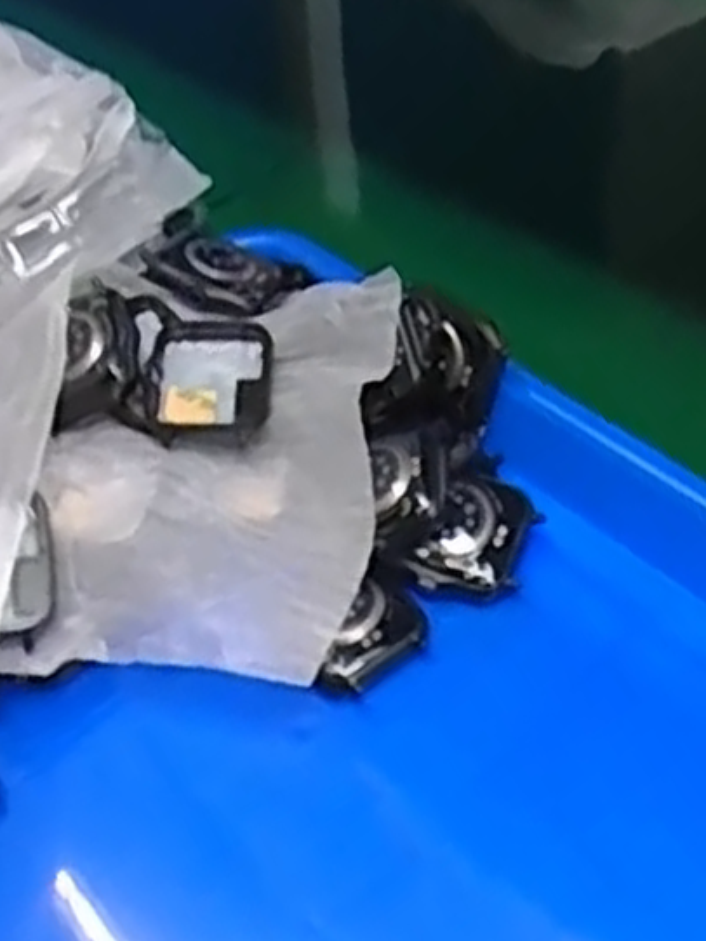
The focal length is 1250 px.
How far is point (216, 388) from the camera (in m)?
0.379
